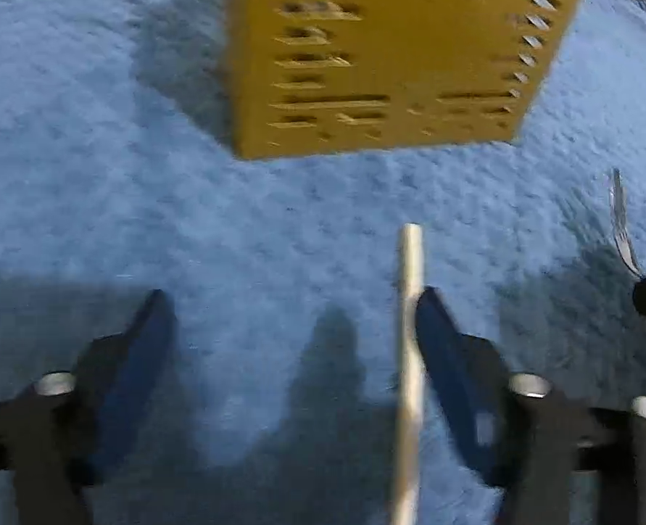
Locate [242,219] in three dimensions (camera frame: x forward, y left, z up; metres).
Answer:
(0.178, 0.032, 0.017)

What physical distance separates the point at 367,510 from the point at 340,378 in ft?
0.157

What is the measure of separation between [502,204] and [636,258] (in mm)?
89

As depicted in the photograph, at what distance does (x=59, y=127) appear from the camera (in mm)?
186

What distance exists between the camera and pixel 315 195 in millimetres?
189

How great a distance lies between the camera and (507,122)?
213 millimetres

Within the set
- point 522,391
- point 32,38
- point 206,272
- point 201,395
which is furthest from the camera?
point 32,38

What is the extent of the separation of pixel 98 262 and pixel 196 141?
2.88 inches

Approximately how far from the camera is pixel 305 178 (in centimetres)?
19.3

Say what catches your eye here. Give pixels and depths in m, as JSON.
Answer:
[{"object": "chopstick", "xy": [404, 420], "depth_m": 0.145}]

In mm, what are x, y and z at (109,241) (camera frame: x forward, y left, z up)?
(163, 84, 6)

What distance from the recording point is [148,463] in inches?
5.03

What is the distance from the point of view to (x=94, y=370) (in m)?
0.078

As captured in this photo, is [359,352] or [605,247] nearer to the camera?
[359,352]

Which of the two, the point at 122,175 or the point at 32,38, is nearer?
the point at 122,175

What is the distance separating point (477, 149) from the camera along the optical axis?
0.220 meters

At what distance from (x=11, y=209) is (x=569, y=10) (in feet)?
0.871

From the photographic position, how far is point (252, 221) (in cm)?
17.8
